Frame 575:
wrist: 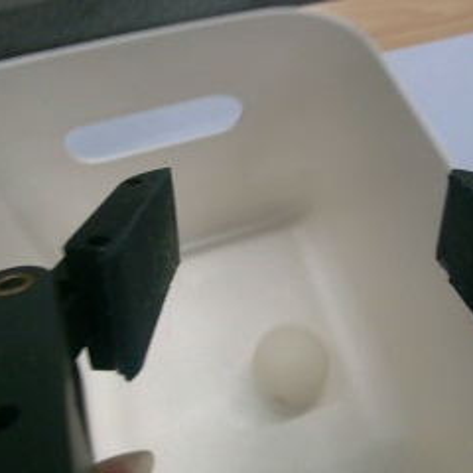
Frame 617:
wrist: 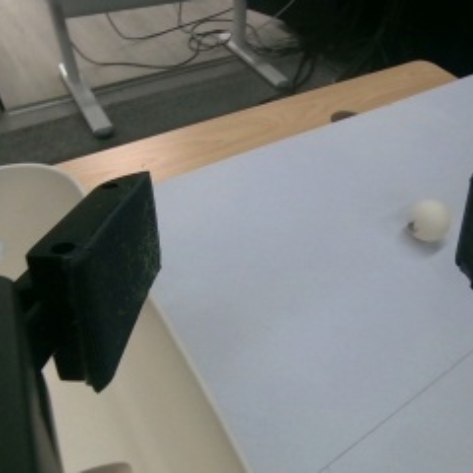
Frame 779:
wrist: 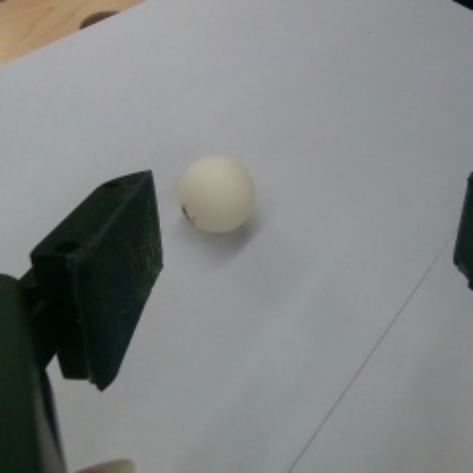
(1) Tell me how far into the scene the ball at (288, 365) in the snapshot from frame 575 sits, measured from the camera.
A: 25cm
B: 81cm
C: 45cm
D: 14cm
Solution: A: 25cm
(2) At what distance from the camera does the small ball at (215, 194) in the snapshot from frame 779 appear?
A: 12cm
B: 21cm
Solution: B: 21cm
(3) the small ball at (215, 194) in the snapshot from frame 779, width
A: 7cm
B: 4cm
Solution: B: 4cm
